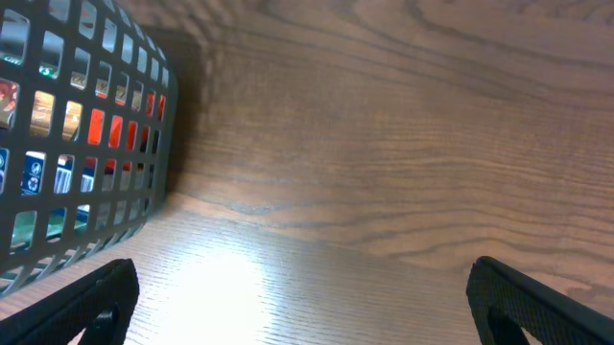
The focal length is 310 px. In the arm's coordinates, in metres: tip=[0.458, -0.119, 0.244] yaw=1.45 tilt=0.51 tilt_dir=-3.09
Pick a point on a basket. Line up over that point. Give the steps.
Basket: at (88, 81)
Spot straight below the gripper: (327, 218)
Error right in the image: about -0.161 m
Error up in the image: about 0.104 m
Image right, in the arm's axes = (cos(yaw), sin(yaw)) = (cos(1.45), sin(1.45)) = (0.121, 0.993)
Image up, in the arm's axes = (-sin(yaw), cos(yaw)) = (-0.993, 0.121)
Move = error right * image right + error up * image up = -0.161 * (0.121, 0.993) + 0.104 * (-0.993, 0.121) = (-0.123, -0.147) m
Goal = tip + move = (0.458, -0.119) + (-0.123, -0.147) = (0.335, -0.266) m
Distance to move = sqrt((-0.123)^2 + (-0.147)^2) = 0.192 m
Lined up already (within 0.02 m)? 0.192 >= 0.02, so no
